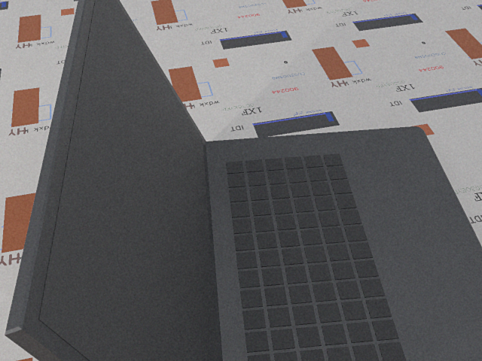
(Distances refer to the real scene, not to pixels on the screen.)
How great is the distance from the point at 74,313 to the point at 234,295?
0.709ft

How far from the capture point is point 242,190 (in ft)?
1.82

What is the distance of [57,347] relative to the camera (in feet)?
0.82

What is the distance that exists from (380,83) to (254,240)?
28.9 cm

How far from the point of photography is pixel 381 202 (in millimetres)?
542

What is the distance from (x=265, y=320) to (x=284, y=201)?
0.12 meters

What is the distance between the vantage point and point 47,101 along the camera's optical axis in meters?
0.68

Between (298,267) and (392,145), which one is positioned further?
(392,145)

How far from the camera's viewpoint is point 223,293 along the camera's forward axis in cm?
47.3

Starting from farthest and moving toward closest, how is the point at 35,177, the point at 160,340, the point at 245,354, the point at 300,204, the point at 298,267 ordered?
the point at 35,177 → the point at 300,204 → the point at 298,267 → the point at 245,354 → the point at 160,340

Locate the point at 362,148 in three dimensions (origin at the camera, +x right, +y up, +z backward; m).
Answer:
(0.120, 0.031, -0.596)

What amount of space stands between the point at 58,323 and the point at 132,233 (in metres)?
0.11

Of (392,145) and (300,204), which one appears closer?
(300,204)

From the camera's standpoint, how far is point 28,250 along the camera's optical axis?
26.1 cm

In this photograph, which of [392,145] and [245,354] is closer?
[245,354]

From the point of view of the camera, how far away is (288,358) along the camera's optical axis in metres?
0.43

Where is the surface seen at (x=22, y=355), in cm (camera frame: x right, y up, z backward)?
(-16.2, -13.0, -45.0)

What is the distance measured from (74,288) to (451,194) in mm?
382

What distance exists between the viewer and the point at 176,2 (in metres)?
0.85

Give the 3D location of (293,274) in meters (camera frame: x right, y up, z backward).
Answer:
(0.042, -0.075, -0.484)

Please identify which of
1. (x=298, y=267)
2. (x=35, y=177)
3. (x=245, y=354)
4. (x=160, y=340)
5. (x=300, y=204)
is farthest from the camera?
(x=35, y=177)

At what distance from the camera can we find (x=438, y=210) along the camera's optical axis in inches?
20.98

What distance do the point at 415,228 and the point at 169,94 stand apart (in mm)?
244
